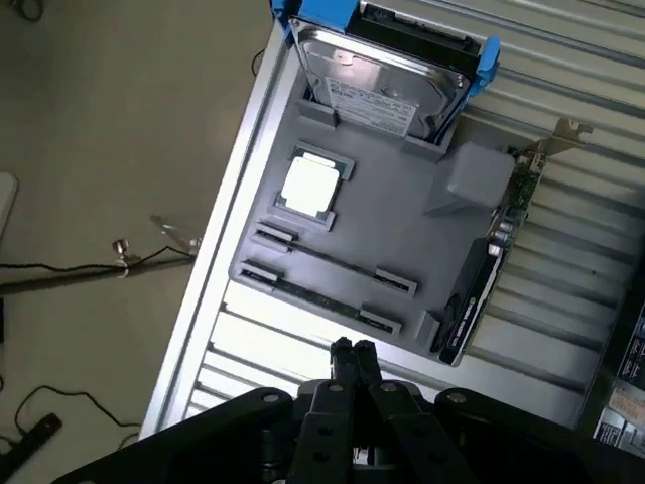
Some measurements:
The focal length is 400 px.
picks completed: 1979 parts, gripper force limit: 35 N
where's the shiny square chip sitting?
It's in a raised grey holder on the tray, between the hard drive and the two thin sticks.
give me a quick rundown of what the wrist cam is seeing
The camera looks down past a black gripper at a grey tray of computer parts sitting on a ribbed, light-coloured surface. The tray has a hard drive at one end, a bright square chip, two thin memory sticks and a green circuit card standing along one side. Off to the left is a plain floor with some black cables.
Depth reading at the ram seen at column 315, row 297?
Roughly 34.5 centimeters.
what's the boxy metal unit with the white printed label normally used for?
Storing computer data
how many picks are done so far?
1979 parts have been picked so far.
